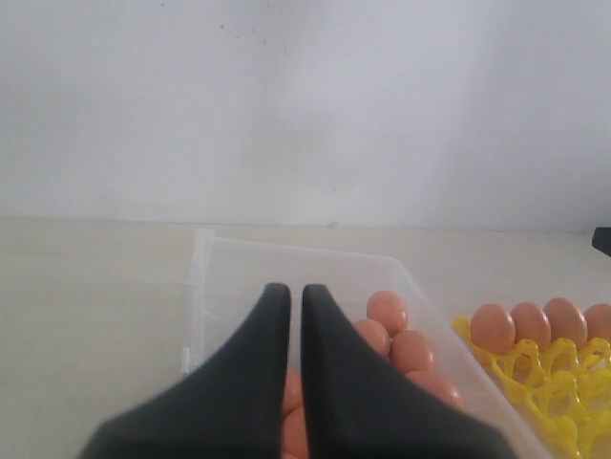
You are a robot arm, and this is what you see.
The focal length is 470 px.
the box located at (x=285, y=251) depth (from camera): 49.5 cm
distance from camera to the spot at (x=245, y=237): 68.4 cm
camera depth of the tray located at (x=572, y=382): 43.5 cm
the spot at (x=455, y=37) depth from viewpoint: 65.6 cm
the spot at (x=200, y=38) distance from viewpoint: 57.3 cm
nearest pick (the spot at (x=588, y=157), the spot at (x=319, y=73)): the spot at (x=319, y=73)
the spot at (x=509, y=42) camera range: 68.2 cm
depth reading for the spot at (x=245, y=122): 64.5 cm
